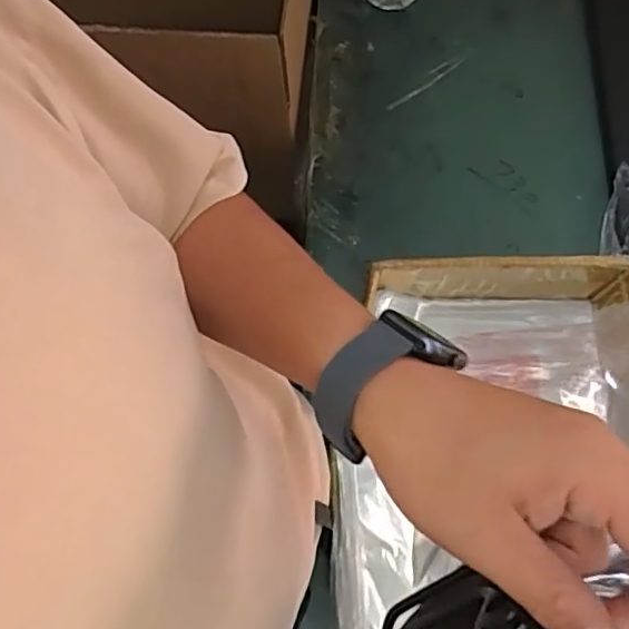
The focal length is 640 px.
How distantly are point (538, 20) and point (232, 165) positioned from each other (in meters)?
0.83

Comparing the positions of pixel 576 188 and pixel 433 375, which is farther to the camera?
pixel 576 188

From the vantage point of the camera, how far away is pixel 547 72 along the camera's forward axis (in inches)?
38.27

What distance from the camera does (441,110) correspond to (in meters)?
0.94

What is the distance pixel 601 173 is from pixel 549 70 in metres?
0.20

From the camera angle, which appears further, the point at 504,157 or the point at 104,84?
the point at 504,157

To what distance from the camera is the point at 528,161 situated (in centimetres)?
91.5

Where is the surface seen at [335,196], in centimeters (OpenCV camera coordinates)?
(3.4, -17.6, 93.0)

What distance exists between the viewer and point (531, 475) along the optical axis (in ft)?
0.80

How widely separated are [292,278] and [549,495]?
0.17 m

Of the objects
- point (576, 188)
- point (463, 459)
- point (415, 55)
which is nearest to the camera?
point (463, 459)

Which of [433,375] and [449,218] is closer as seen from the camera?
[433,375]

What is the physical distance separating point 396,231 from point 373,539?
0.42 meters

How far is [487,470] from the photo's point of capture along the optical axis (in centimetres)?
25.0

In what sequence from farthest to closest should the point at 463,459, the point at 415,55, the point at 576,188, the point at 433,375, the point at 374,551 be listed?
the point at 415,55
the point at 576,188
the point at 374,551
the point at 433,375
the point at 463,459

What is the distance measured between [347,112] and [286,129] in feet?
0.39

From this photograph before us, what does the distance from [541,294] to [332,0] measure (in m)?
0.66

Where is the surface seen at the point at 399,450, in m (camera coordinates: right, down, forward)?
(0.035, 0.054, 0.265)

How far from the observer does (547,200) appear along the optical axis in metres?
0.91

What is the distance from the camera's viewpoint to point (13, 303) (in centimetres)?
21.9

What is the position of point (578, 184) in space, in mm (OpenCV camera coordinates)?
(389, -192, 899)

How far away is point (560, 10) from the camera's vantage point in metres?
1.00

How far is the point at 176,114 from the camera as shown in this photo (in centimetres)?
35.3
